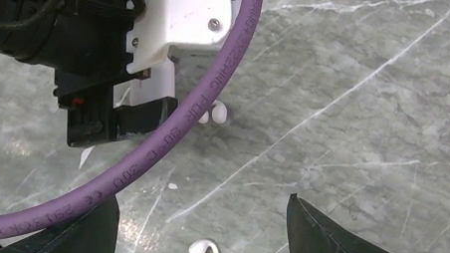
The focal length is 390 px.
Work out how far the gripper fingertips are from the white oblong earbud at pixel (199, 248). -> About 0.195 m.
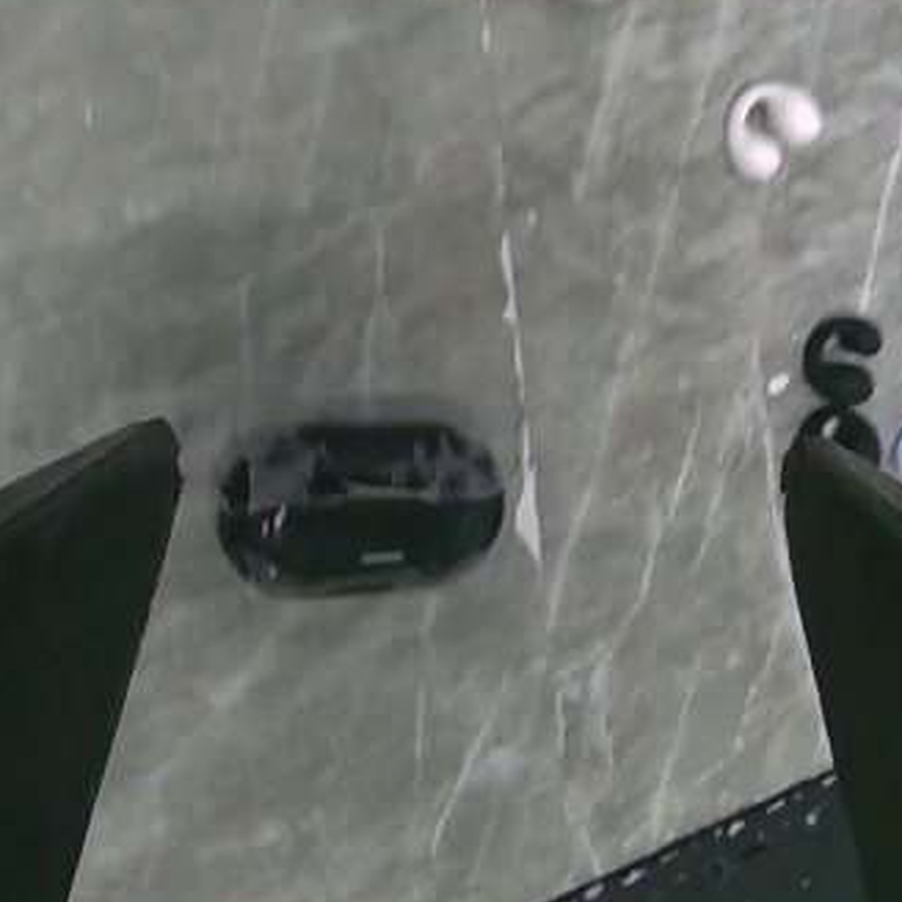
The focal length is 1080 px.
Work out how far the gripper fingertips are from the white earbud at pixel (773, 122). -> About 0.179 m.
